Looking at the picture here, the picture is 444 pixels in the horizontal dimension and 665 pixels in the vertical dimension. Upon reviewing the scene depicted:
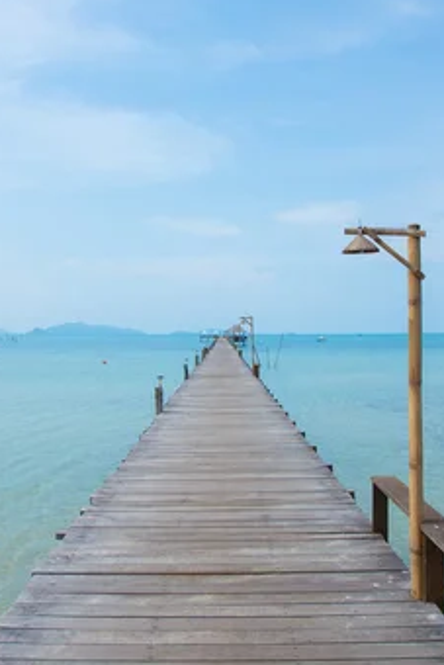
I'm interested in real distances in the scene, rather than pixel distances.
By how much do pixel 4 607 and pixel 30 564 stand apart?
5.55ft

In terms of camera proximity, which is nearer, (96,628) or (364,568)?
(96,628)

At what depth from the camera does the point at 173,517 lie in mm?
7500

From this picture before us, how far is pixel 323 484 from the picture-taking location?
8.91 meters

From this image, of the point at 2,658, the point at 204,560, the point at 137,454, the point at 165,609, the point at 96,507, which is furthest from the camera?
the point at 137,454

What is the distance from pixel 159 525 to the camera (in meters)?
7.23

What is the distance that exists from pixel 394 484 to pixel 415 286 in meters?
2.22

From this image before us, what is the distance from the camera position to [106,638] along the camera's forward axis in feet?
15.0

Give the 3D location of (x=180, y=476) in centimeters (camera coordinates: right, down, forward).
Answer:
(-59, 205, 950)

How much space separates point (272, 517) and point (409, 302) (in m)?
3.43

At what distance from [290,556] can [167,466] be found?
427cm

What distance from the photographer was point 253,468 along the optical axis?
9.95 m

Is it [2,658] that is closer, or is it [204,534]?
[2,658]

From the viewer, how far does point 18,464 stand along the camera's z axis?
1823 centimetres

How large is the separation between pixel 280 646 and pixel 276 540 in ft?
7.12

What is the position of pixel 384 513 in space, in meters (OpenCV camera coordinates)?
(1.62, 1.80, 6.68)

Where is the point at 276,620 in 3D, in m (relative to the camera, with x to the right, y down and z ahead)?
(0.39, 2.04, 4.85)

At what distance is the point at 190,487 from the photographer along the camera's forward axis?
28.9 feet

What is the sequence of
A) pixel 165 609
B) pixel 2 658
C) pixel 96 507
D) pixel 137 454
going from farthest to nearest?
pixel 137 454 > pixel 96 507 > pixel 165 609 > pixel 2 658

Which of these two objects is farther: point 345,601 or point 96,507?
point 96,507

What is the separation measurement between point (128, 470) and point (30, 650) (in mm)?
5635

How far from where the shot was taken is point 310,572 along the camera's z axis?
228 inches

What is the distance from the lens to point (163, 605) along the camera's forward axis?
511 centimetres
